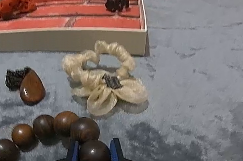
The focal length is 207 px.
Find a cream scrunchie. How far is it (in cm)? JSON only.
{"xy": [105, 80], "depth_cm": 18.2}
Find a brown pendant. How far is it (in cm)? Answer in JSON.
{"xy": [33, 91], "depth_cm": 19.5}
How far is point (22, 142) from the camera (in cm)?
15.0
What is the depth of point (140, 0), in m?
0.349
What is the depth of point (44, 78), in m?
0.222
